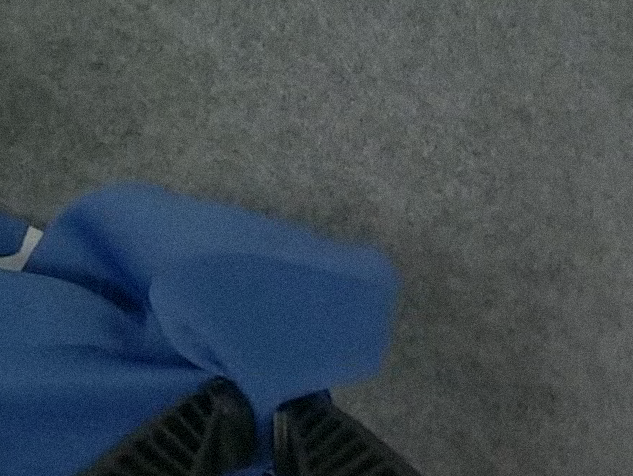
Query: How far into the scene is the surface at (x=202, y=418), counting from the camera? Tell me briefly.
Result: 4.5 inches, roughly.
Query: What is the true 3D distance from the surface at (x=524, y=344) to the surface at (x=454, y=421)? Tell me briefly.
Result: Looks like 1.8 inches.
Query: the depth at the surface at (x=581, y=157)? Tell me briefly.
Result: Close to 12.0 inches.
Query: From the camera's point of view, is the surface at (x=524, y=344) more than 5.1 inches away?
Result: yes
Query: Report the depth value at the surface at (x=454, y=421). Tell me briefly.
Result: Roughly 10.5 inches from the viewpoint.
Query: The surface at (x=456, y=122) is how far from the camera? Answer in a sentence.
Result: The depth is 11.4 inches.
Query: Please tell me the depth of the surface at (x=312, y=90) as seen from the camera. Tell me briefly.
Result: 10.8 inches or so.
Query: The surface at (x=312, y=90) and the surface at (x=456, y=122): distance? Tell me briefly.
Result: Around 2.6 inches.
